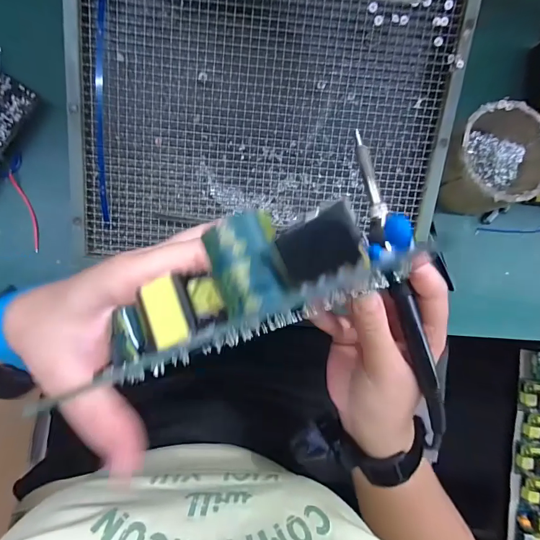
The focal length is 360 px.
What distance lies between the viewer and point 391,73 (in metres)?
0.28

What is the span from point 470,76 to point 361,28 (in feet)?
2.19

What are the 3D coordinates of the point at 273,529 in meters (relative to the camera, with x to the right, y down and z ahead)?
(0.001, 0.159, 0.226)

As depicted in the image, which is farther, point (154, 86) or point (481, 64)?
point (481, 64)

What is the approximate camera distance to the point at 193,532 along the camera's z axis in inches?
8.57

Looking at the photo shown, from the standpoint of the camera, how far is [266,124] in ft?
0.94

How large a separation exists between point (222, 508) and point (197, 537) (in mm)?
22

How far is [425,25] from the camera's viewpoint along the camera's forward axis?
276mm

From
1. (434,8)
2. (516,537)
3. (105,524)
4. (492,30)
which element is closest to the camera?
(105,524)

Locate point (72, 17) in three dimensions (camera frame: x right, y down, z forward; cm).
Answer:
(-13.8, -17.7, 23.5)

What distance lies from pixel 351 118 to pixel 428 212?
10.4 cm

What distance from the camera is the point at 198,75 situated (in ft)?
0.87

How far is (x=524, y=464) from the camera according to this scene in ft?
2.93

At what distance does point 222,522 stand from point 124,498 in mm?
64

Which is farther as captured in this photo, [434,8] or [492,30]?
[492,30]

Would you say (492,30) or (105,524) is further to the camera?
(492,30)

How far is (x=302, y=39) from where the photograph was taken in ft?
0.88

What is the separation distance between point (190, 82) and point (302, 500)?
0.31 metres

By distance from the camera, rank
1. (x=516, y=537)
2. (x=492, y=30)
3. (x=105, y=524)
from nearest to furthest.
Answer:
(x=105, y=524), (x=492, y=30), (x=516, y=537)

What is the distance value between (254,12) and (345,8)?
0.07m

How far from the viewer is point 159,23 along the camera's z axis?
25.0 cm

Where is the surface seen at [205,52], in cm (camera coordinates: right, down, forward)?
(-4.9, -16.3, 26.1)

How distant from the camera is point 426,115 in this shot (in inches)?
11.71
